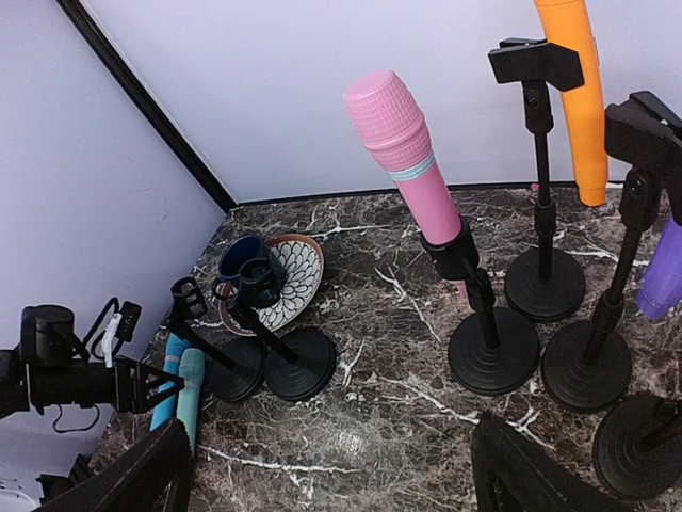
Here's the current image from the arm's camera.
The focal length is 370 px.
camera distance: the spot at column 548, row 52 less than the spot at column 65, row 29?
Yep

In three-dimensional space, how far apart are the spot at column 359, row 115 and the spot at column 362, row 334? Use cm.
34.8 cm

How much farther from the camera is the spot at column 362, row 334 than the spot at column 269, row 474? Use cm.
8.4 cm

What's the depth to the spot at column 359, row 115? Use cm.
21.0 cm

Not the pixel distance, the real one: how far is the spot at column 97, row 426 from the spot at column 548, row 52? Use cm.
93.3 cm

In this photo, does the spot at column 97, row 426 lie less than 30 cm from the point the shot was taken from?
Nope

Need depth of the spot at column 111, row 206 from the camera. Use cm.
67.9 cm

